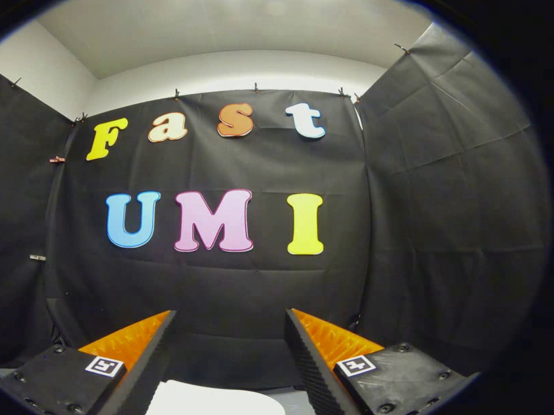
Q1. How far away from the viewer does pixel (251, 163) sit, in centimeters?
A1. Close to 104.0 cm.

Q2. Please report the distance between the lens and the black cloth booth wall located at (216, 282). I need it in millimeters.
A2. About 895 mm from the camera.

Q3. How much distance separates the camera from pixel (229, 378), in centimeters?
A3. The depth is 78.7 cm.

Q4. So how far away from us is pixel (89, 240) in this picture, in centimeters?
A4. Estimated at 87.3 cm.

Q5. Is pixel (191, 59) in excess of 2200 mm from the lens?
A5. no

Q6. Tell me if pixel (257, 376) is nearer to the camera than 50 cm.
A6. no

